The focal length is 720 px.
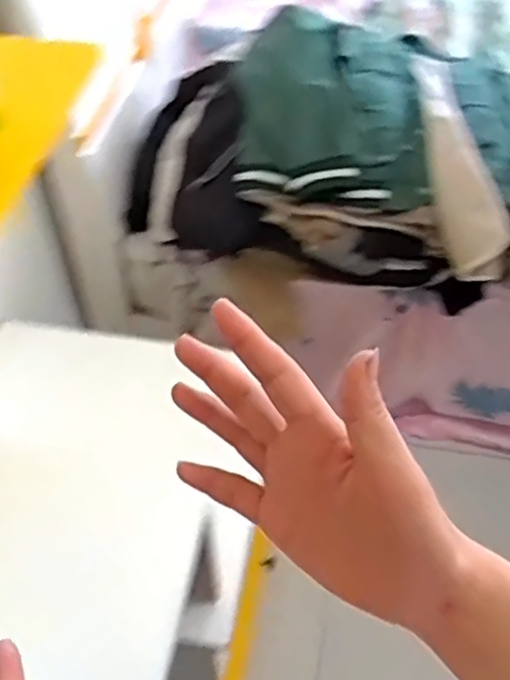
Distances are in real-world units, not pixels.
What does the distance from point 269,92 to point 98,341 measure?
52.2 centimetres

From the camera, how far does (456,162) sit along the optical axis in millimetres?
1135

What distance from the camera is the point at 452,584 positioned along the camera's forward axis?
0.305 m

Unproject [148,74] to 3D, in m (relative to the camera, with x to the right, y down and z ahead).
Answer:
(-0.210, -0.525, 1.409)

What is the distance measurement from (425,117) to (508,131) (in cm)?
14.6

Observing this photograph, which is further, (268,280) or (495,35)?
(495,35)

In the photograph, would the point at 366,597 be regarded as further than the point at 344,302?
No

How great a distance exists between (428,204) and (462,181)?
0.206 feet

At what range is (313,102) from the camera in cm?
118.9

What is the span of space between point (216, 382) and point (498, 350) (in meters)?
1.208

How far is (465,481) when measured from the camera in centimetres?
168.2

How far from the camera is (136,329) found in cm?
158.8

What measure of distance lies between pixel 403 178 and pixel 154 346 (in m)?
0.504

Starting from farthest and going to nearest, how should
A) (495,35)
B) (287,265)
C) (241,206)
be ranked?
(495,35) → (287,265) → (241,206)

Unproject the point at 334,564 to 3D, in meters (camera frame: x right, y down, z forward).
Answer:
(0.036, 0.102, 0.327)

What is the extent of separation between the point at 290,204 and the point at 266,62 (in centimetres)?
24.9

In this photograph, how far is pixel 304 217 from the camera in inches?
47.78

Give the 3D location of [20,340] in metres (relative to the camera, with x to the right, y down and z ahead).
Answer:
(-0.398, 0.001, 1.218)

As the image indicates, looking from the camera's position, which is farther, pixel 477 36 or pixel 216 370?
pixel 477 36

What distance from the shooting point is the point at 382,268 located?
1.223m

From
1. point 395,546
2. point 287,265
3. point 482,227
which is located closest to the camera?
point 395,546

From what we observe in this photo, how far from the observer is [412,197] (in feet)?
3.774

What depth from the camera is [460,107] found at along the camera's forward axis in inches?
47.55
